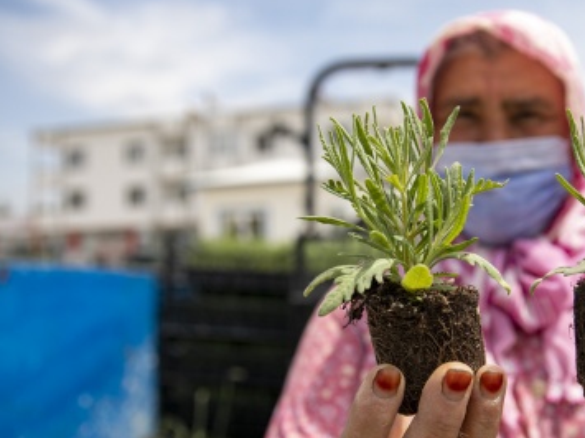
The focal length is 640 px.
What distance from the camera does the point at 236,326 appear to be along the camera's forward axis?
196 inches

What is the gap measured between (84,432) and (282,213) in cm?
1675

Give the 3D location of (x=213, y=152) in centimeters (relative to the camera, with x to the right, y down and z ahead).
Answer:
(-517, -442, 4402)

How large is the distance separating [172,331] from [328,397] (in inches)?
168

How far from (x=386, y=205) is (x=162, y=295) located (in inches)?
192

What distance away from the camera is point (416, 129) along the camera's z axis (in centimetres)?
100

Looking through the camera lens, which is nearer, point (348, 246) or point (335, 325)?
point (335, 325)

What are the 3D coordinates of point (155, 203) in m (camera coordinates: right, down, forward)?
(-9.74, -1.06, 47.90)

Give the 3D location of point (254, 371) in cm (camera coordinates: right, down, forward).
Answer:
(-28, 116, 487)

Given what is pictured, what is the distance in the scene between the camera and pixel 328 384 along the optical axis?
139 centimetres

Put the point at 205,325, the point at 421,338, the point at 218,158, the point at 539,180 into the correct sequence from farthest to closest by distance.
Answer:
the point at 218,158
the point at 205,325
the point at 539,180
the point at 421,338

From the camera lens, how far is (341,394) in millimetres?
1383

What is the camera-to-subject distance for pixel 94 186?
165 feet

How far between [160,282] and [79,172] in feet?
157

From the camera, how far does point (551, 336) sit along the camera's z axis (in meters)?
1.33

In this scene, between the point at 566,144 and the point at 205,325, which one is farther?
the point at 205,325

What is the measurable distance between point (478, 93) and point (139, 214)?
158 feet

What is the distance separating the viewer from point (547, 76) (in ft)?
4.81

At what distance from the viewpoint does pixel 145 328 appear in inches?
218

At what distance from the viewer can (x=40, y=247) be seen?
49.0 metres

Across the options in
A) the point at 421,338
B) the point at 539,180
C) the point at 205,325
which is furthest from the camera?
the point at 205,325

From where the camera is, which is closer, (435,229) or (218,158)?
(435,229)

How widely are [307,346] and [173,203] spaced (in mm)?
47257
